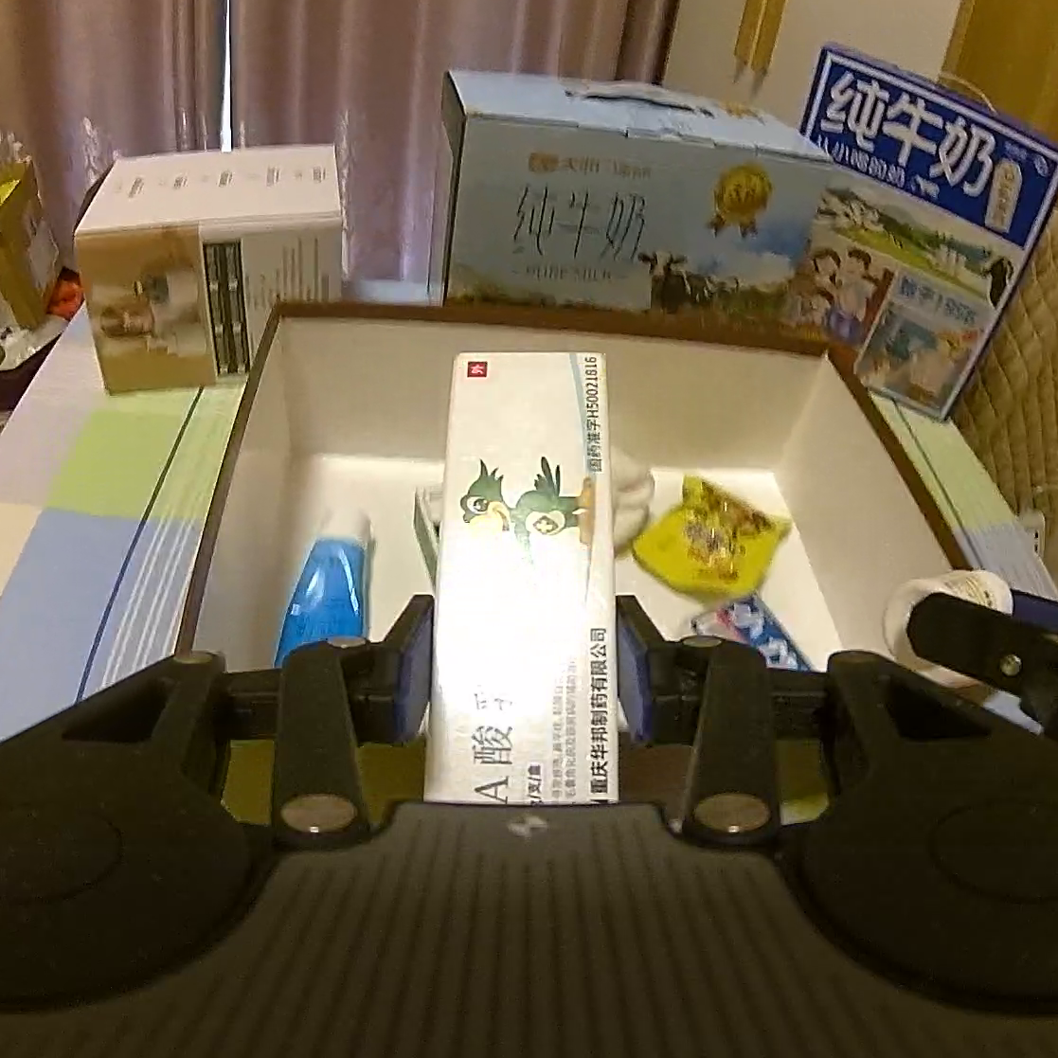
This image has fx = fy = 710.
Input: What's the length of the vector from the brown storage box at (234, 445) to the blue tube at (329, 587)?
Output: 9.6cm
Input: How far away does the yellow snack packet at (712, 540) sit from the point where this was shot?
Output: 42.3cm
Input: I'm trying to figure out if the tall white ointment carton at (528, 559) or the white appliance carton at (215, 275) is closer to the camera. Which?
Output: the tall white ointment carton
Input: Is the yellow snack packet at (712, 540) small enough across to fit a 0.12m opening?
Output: yes
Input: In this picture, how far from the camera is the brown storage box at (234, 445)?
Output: 29.2cm
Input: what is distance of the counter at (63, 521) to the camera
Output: 36.8cm
